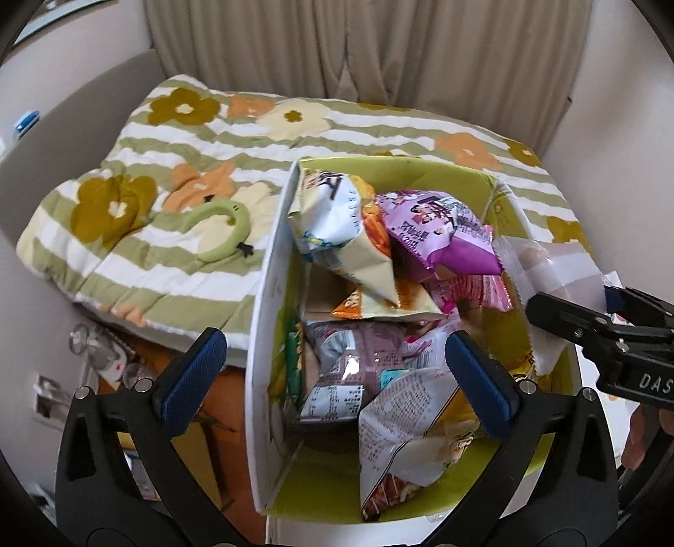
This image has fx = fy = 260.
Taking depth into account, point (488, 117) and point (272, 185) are 124 cm apart.
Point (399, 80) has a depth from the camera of 102 cm.
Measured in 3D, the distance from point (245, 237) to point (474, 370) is 61 cm.
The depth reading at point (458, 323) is 24 cm.
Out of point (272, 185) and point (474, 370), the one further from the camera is point (272, 185).
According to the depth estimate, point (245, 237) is 61 cm from the camera.
